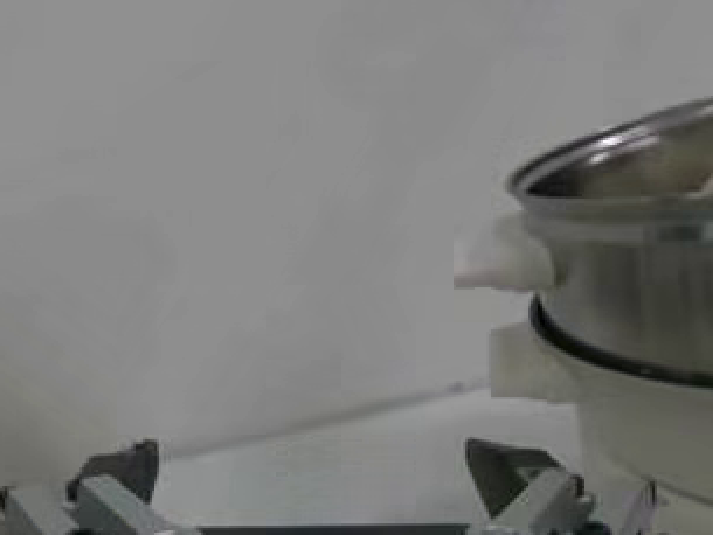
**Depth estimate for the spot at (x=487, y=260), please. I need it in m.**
0.375 meters

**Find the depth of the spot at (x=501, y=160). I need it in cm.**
68.0 centimeters

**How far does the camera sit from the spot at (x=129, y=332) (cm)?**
72.0 centimeters

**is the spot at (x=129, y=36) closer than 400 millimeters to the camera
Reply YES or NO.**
NO

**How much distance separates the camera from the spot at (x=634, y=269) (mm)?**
316 millimeters

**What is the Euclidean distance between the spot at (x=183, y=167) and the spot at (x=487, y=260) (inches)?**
15.3 inches

